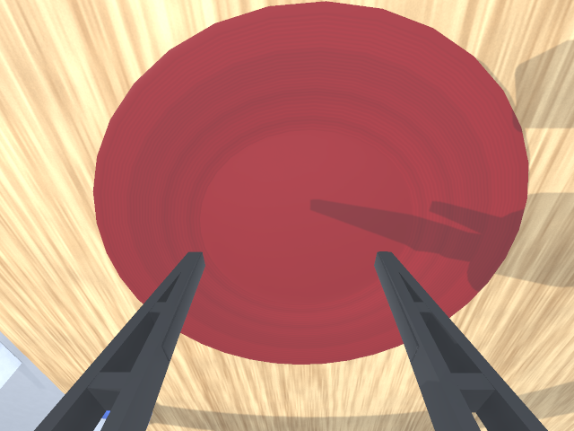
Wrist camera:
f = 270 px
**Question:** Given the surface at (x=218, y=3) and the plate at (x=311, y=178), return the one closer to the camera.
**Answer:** The surface at (x=218, y=3)

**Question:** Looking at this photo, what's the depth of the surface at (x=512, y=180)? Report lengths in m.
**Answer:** About 0.130 m

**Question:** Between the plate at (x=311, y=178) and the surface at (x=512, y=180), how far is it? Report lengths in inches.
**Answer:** About 3.9 in

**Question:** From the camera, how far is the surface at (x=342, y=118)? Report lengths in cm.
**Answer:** About 13.0 cm

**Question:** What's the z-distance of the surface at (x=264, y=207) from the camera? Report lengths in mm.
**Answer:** About 160 mm

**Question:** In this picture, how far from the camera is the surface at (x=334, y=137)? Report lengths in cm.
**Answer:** About 13.8 cm

